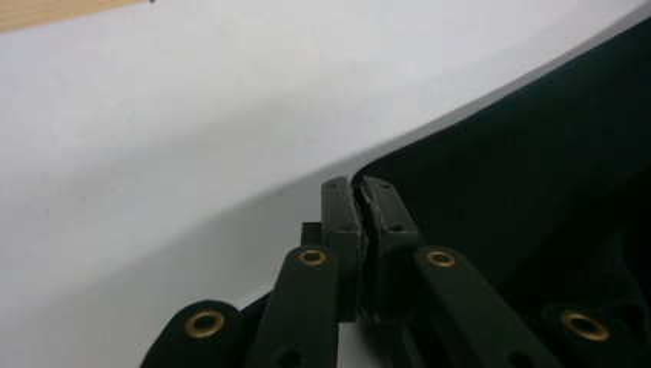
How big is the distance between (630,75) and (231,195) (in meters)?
0.257

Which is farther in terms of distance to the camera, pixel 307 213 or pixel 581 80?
pixel 581 80

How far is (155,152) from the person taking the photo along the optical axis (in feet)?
0.472

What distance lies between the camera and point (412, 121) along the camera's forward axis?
0.175m

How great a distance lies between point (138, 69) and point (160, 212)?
0.243ft

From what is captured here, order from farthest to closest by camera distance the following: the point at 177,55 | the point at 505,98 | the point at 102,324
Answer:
1. the point at 505,98
2. the point at 177,55
3. the point at 102,324

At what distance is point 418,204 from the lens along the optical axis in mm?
141

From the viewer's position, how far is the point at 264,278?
0.431ft

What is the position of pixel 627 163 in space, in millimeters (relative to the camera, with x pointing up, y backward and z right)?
(12, -182, 166)

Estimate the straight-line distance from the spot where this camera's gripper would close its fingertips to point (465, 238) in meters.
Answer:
0.057

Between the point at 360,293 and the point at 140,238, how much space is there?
9.3 centimetres

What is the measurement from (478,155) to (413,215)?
5.6cm

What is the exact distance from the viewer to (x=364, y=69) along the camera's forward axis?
184 mm

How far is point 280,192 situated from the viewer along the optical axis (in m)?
0.147

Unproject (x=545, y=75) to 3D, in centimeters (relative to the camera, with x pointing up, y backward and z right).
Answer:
(6.7, -20.3, 13.5)

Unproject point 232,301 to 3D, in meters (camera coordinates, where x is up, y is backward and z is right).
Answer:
(-0.044, -0.126, -0.035)

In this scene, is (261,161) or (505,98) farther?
(505,98)

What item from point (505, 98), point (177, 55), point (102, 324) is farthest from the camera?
point (505, 98)

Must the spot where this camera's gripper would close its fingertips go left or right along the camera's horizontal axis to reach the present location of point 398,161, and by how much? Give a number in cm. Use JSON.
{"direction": "right", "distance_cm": 2.5}

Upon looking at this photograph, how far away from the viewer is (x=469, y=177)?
16.0 centimetres

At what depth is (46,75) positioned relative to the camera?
14.8cm

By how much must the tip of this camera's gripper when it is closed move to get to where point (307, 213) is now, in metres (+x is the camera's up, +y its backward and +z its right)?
(-0.005, -0.031, -0.017)

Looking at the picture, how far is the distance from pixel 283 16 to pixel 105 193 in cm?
13.1

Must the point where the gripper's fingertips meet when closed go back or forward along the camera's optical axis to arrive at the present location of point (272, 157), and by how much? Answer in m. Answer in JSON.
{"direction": "forward", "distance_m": 0.039}

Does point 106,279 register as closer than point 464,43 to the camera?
Yes

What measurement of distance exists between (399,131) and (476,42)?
95 mm

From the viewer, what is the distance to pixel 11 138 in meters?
0.135
